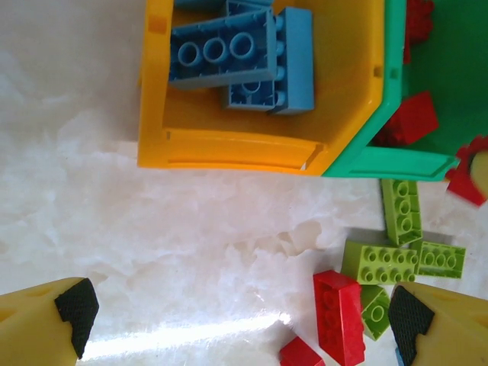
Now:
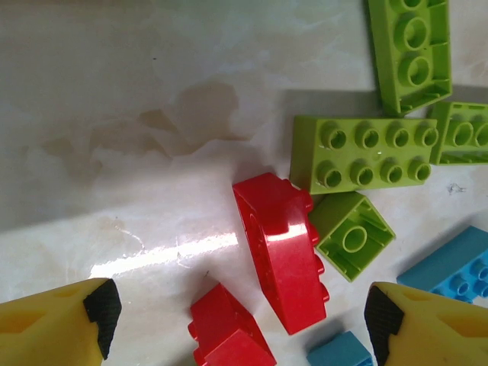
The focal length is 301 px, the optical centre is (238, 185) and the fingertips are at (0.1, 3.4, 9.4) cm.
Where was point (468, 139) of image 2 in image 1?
[432, 261]
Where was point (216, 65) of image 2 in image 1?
[314, 213]
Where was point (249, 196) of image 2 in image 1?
[327, 282]
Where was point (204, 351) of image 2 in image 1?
out of view
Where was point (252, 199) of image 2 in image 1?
[329, 283]
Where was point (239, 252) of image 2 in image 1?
[309, 316]
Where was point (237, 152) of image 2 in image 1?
[317, 257]
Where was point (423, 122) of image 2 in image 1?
[410, 251]
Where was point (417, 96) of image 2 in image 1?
[405, 236]
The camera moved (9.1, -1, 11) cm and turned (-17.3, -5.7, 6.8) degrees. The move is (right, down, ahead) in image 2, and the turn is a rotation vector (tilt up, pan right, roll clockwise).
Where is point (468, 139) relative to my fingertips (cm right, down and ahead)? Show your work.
In image 1: (432, 261)
Lens distortion: small
Without the rotation = (432, 261) rotated by (17.3, 5.7, -6.8) degrees = (476, 144)
Disparity in x = 476 - 468 = 8 px, too small to triangulate
Estimated depth ≈ 15.4 cm
Right of the camera = (x - centre x) * depth / focal length = (468 - 238) * 15.4 / 301 = 11.8 cm
Down from the camera = (y - centre y) * depth / focal length = (139 - 185) * 15.4 / 301 = -2.4 cm
Offset = (right, down, depth) - fingertips = (11.8, -2.4, 15.4) - (0.1, 3.4, 9.4) = (11.7, -5.8, 6.0) cm
Between the fingers? no
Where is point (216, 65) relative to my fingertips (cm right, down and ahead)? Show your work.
In image 1: (314, 213)
Lens distortion: small
Without the rotation = (314, 213) rotated by (17.3, 5.7, -6.8) degrees = (346, 109)
Disparity in x = 346 - 216 = 130 px
Pixels from centre = 346 - 238 = 108 px
Depth = (focal length * move right - pixels from centre * move ahead) / disparity = (301 * 9.1 - 108 * 11) / 130 = (2739.1 - 1188) / 130 = 1551.1 / 130 = 11.9 cm
Right of the camera = (x - centre x) * depth / focal length = (216 - 238) * 11.9 / 301 = -0.9 cm
Down from the camera = (y - centre y) * depth / focal length = (65 - 185) * 11.9 / 301 = -4.7 cm
Offset = (right, down, depth) - fingertips = (-0.9, -4.7, 11.9) - (0.1, 3.4, 9.4) = (-1.0, -8.1, 2.5) cm
Between the fingers? no
